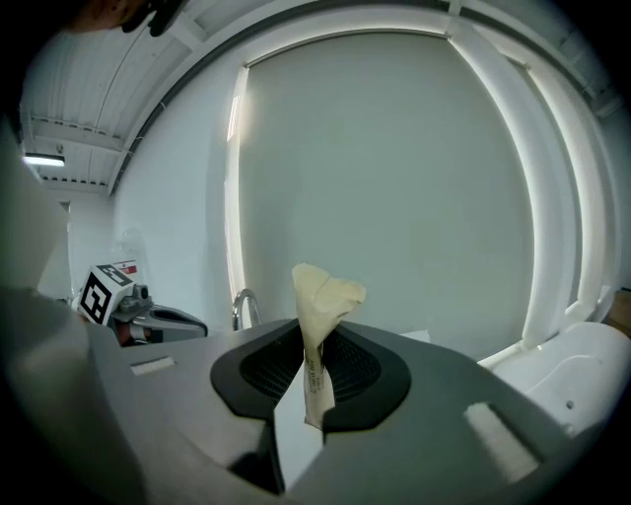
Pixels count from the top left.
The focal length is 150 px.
**Distance of the tan paper-wrapped toothbrush seen at (320,295) from the lens?**
9.5 cm

**Need depth of point (388,178) from the camera.**
49.0 cm

**How far are point (270,142) and the tan paper-wrapped toothbrush seen at (320,295) from each other?**
76.0 cm

**Need to know how much deeper point (181,270) is than point (301,306).**
48.8 cm

**am i right that point (329,317) is further from camera than point (270,142)**
no

**From where this photo was taken, how far away is point (199,256)?**
53.7 cm

**depth of point (366,262)**
52.9 cm

